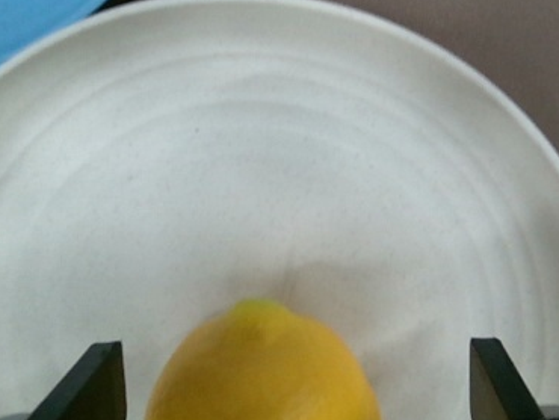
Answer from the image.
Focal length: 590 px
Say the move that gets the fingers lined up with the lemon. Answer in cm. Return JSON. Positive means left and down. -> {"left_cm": 0.7, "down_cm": 0.4}
